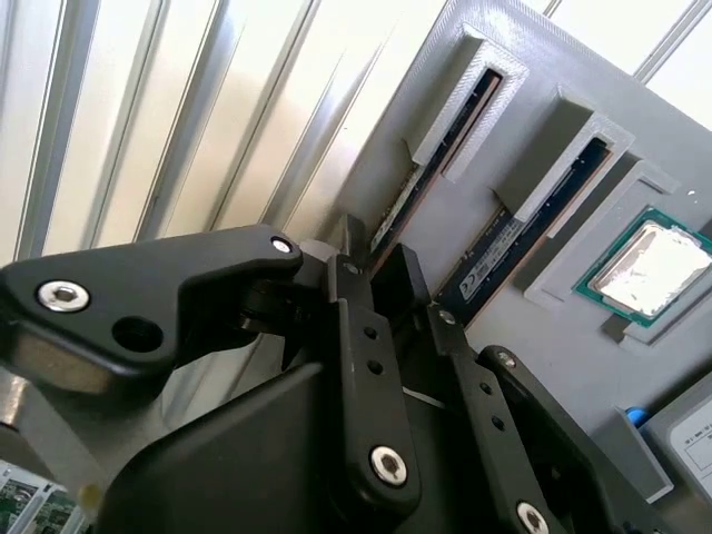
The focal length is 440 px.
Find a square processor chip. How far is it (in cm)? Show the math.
Pixel: (659, 258)
Opposite edges: (611, 309), (685, 229)
Apparent span = sqrt((685 - 611)^2 + (309 - 229)^2) = 109 px
Physical span: about 3.6 cm
Distance = focal length * physical span / apparent span = 440 * 3.6 / 109 = 14.5 cm
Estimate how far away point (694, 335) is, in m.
0.179
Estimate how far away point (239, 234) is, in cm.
10.6
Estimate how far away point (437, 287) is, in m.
0.173
